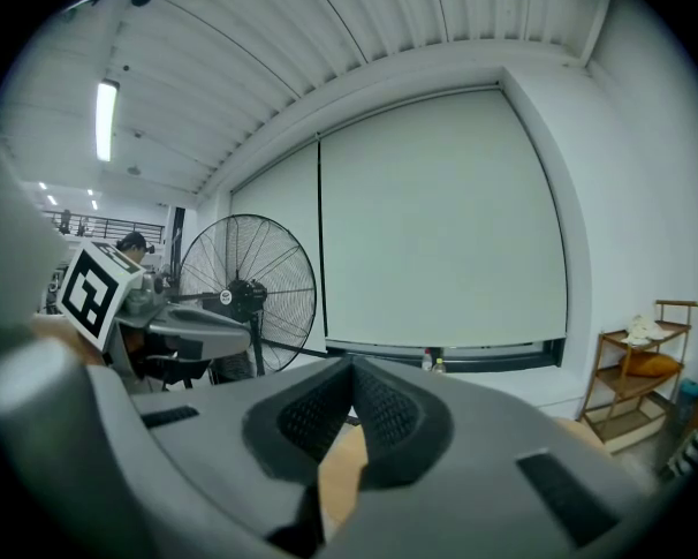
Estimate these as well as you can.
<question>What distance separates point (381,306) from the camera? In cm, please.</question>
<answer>121.9</answer>
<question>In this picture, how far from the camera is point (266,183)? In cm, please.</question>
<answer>185.0</answer>
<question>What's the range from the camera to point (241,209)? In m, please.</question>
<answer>2.116</answer>
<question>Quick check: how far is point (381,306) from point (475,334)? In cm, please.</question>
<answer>64.9</answer>
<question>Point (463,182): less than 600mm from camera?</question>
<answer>No</answer>
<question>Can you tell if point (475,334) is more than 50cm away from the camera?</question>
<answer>Yes</answer>
